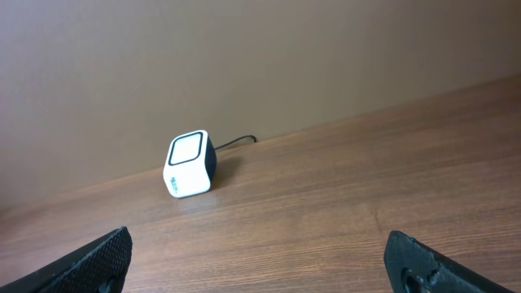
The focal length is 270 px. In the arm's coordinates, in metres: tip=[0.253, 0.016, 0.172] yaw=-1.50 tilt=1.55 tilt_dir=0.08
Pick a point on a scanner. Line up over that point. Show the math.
Scanner: pixel (189, 165)
Going straight down, the gripper lands: below the image
Error right in the image ≈ -0.180 m
Error up in the image ≈ 0.364 m
Image right, in the arm's axes = (cos(yaw), sin(yaw)) = (cos(-1.50), sin(-1.50)) = (0.071, -0.997)
Image up, in the arm's axes = (-sin(yaw), cos(yaw)) = (0.997, 0.071)
Move = error right × image right + error up × image up = -0.180 × (0.071, -0.997) + 0.364 × (0.997, 0.071) = (0.350, 0.205) m
Target = tip + move = (0.253, 0.016) + (0.350, 0.205) = (0.603, 0.221) m
Length of the move = √(0.350² + 0.205²) = 0.406 m
Lined up before moving (within 0.02 m)? 0.406 ≥ 0.02, so no
